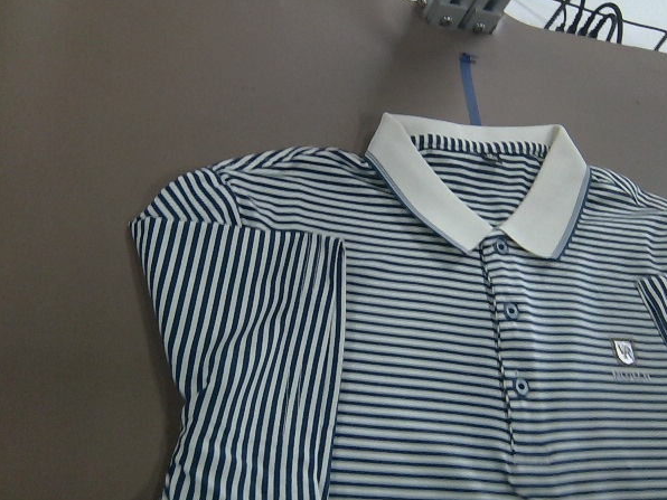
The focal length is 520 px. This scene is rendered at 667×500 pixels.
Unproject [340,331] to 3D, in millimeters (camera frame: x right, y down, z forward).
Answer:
(4, 49, 312)

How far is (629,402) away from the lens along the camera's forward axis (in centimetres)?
34.9

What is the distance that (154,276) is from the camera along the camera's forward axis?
0.974 ft

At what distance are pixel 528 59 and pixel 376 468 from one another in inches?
15.10

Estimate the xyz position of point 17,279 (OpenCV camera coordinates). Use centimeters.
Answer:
(-17.0, 1.6, 28.0)

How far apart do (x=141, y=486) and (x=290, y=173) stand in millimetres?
203

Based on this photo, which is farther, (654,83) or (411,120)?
(654,83)

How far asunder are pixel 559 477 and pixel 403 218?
189 mm

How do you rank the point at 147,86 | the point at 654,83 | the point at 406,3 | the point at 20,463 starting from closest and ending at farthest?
1. the point at 20,463
2. the point at 147,86
3. the point at 406,3
4. the point at 654,83

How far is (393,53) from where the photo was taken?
1.418ft

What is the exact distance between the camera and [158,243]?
0.993 feet

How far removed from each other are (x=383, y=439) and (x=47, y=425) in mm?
174

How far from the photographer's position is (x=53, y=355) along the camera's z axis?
27.0cm

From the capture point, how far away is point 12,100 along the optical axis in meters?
0.323

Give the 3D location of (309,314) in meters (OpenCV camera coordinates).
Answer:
(-0.015, 0.039, 0.314)

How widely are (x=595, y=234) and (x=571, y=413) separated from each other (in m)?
0.146

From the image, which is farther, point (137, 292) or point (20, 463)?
point (137, 292)

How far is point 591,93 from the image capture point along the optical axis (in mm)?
481

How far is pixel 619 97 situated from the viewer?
0.489 m

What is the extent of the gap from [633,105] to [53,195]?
1.628ft

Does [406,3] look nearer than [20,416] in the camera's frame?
No

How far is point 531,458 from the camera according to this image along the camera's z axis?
1.023 feet

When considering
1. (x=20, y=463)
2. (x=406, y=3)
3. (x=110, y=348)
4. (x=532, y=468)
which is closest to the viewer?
(x=20, y=463)
